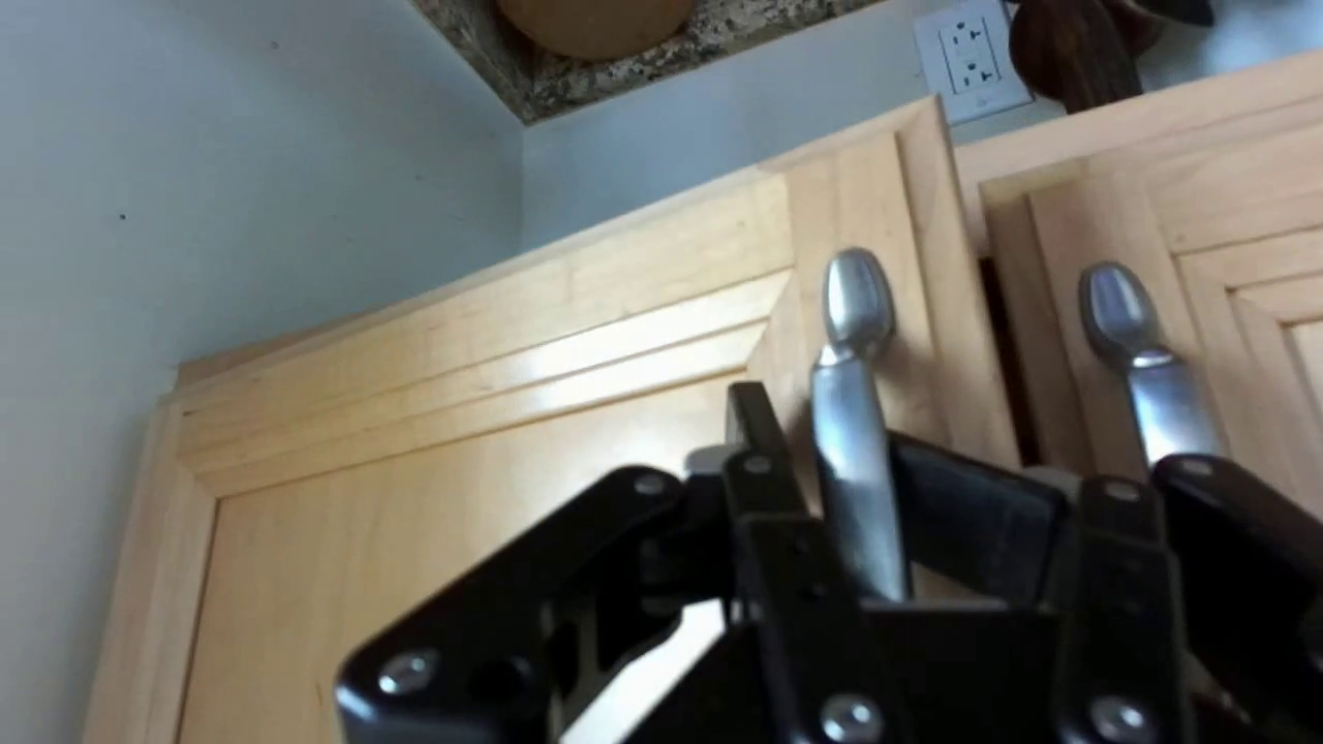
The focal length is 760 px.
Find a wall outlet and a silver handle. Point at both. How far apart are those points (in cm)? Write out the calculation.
Wall outlet: at (971, 56), depth ≈ 60.5 cm
Silver handle: at (852, 435), depth ≈ 14.7 cm
Offset across the image ≈ 33.6 cm
Depth offset = 60.5 − 14.7 = 45.8 cm
Total distance = √(offset across the image² + depth offset²) = √(33.6² + 45.8²) = 56.8 cm
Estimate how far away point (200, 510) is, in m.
0.317
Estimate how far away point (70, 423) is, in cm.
33.6
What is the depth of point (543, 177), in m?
0.749
